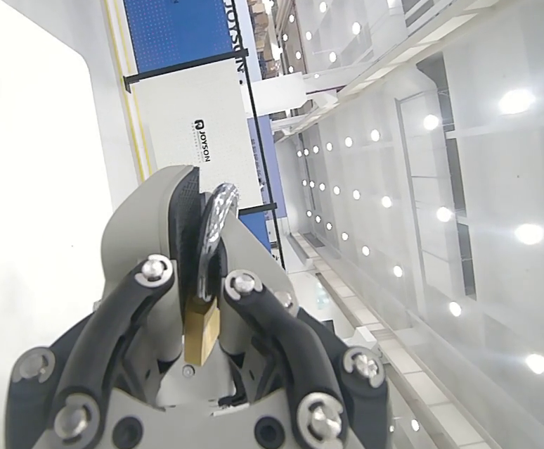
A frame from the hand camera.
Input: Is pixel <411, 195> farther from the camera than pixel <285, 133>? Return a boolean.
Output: False
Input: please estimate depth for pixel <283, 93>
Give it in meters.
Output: 6.94
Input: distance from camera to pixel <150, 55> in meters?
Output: 2.76
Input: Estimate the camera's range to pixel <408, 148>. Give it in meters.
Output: 6.52
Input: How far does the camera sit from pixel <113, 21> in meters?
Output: 2.64
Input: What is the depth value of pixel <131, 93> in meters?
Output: 2.87
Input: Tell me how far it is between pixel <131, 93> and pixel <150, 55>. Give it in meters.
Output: 0.38
